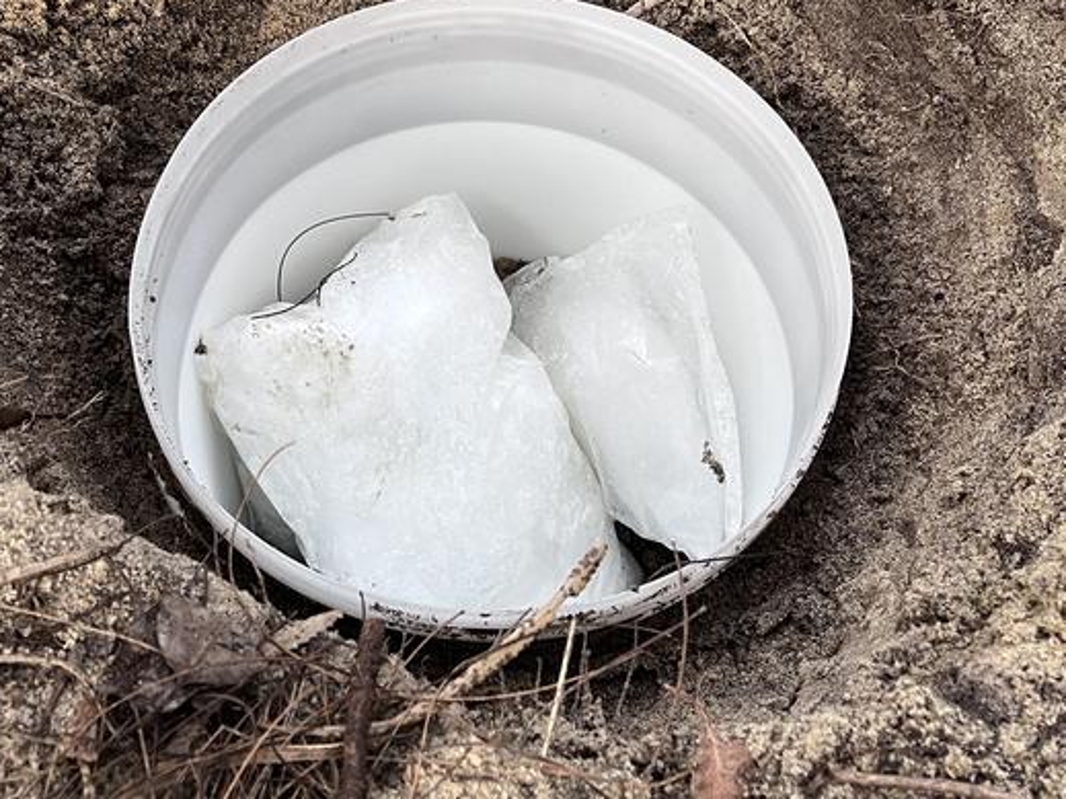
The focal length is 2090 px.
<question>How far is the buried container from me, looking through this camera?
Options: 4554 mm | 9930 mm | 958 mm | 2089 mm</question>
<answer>958 mm</answer>
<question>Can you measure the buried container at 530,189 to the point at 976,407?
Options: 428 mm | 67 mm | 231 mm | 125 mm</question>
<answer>231 mm</answer>
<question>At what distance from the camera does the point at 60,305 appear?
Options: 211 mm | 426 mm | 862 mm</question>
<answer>862 mm</answer>
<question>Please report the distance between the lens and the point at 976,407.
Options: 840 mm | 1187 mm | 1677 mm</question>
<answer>840 mm</answer>
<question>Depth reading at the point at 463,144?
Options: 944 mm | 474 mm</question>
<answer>944 mm</answer>
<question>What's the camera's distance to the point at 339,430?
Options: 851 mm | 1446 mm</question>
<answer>851 mm</answer>
